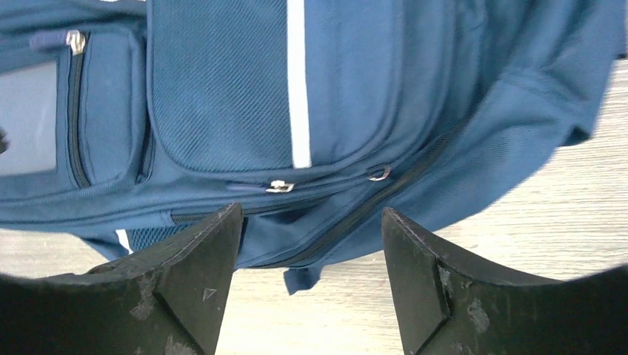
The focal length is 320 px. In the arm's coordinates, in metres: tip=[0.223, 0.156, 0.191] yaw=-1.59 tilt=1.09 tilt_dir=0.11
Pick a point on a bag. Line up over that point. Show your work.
Bag: at (321, 111)
Going straight down, the gripper lands at: (334, 221)
Offset right in the image ≈ -0.001 m
Offset up in the image ≈ 0.062 m
Image right, in the arm's axes = (cos(yaw), sin(yaw)) = (cos(-1.59), sin(-1.59)) = (-0.019, -1.000)
Image up, in the arm's axes = (-sin(yaw), cos(yaw)) = (1.000, -0.019)
Move = offset right × image right + offset up × image up = -0.001 × (-0.019, -1.000) + 0.062 × (1.000, -0.019) = (0.062, 0.000) m
Goal = tip + move = (0.223, 0.156) + (0.062, 0.000) = (0.285, 0.156) m
Distance to move = √(0.062² + 0.000²) = 0.062 m
Lined up before the move (within 0.02 m)? 0.062 ≥ 0.02, so no
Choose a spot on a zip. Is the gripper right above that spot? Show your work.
Zip: at (181, 218)
Going straight down, the gripper lands at: (334, 221)
Offset right in the image ≈ -0.108 m
Offset up in the image ≈ 0.002 m
Image right, in the arm's axes = (cos(yaw), sin(yaw)) = (cos(-1.59), sin(-1.59)) = (-0.019, -1.000)
Image up, in the arm's axes = (-sin(yaw), cos(yaw)) = (1.000, -0.019)
Move = offset right × image right + offset up × image up = -0.108 × (-0.019, -1.000) + 0.002 × (1.000, -0.019) = (0.004, 0.108) m
Goal = tip + move = (0.223, 0.156) + (0.004, 0.108) = (0.227, 0.264) m
Distance to move = √(0.004² + 0.108²) = 0.108 m
Lined up (within 0.02 m)? 0.108 ≥ 0.02, so no
